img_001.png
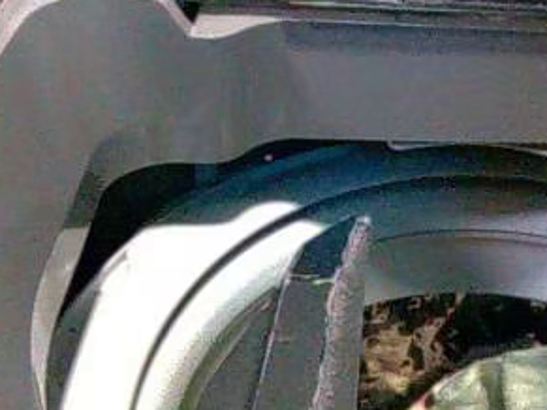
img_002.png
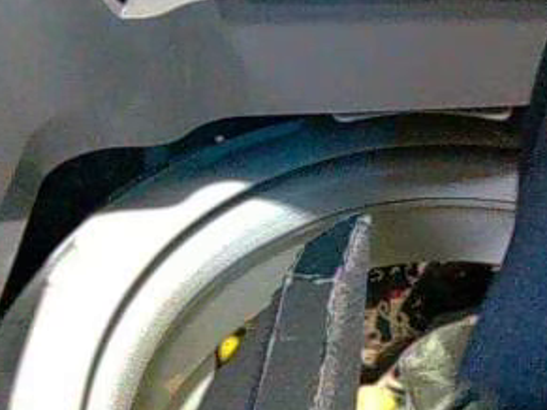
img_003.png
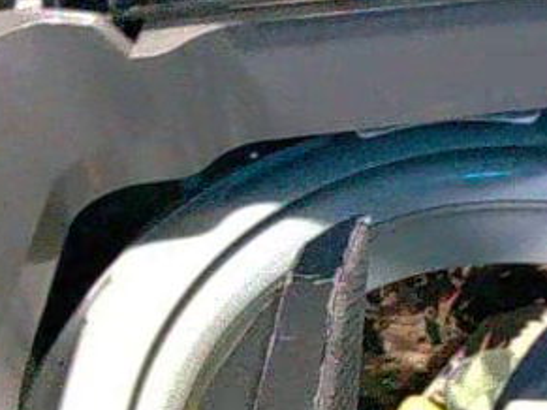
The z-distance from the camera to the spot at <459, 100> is 36 centimeters.
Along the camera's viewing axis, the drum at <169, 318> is 37 centimeters out.
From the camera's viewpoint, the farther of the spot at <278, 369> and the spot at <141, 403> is the spot at <141, 403>.
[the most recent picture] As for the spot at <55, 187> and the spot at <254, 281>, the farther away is the spot at <254, 281>.
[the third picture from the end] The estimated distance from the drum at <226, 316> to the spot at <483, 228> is 16 centimeters.
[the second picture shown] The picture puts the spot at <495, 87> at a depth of 37 centimeters.
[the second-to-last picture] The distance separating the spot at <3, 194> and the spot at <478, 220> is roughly 28 centimeters.
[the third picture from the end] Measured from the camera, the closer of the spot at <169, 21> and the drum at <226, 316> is the spot at <169, 21>.
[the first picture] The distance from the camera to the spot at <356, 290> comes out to 10 centimeters.
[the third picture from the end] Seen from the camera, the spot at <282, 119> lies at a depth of 36 centimeters.
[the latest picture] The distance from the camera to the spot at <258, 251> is 41 centimeters.
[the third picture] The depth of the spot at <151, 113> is 33 centimeters.
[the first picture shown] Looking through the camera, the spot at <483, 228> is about 44 centimeters away.
